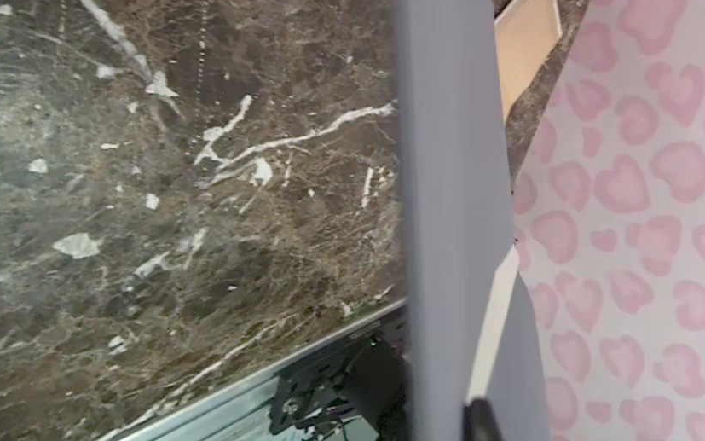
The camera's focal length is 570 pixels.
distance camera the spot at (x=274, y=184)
about 40.8 cm
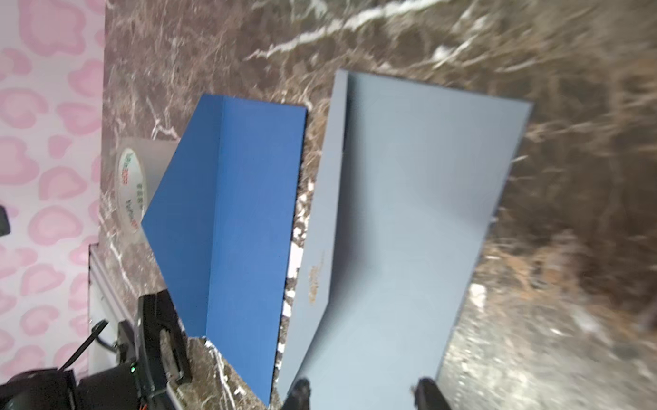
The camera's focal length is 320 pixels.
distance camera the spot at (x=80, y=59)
about 56.5 cm
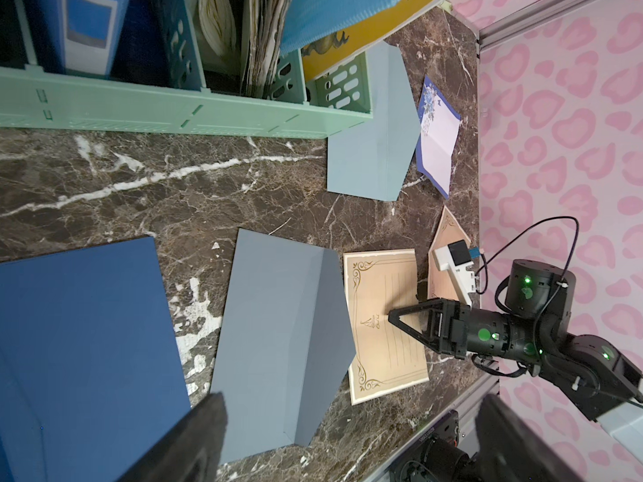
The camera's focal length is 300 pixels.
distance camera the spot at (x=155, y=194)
about 27.4 cm
